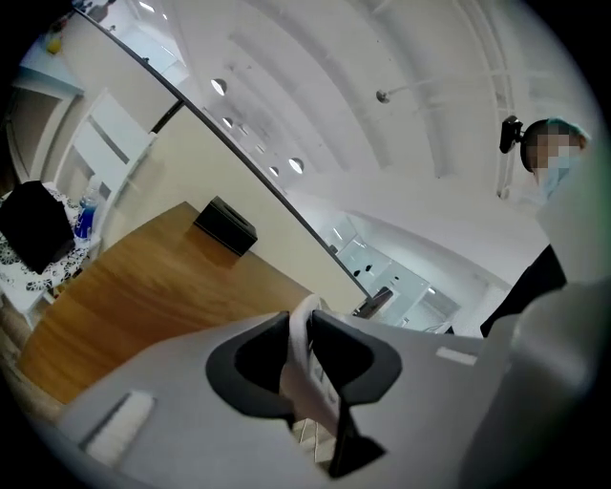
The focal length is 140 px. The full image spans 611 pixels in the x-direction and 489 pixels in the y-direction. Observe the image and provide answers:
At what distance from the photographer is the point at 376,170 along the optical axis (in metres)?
3.423

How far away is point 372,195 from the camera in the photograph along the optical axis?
305.0 centimetres

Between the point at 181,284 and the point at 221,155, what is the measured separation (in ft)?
1.512

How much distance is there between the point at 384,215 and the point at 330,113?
2.709 meters

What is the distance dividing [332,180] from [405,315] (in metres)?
4.439

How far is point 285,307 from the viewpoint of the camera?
18.68 inches

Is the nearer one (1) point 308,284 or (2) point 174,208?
(2) point 174,208

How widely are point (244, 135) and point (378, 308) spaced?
626.6 centimetres

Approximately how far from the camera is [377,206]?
9.152ft

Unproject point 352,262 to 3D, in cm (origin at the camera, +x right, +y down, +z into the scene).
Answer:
(161.2, 63.6, 455.9)

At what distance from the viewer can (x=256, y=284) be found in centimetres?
44.6

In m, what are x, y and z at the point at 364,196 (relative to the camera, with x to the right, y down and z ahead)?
(1.455, -1.119, 3.221)

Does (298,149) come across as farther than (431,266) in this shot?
Yes

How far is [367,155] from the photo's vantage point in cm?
318.7

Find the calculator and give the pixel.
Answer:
(306, 358)

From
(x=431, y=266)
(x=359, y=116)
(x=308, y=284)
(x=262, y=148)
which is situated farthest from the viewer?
(x=262, y=148)

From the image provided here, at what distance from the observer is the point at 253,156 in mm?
4729

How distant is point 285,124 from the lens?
358.6 centimetres
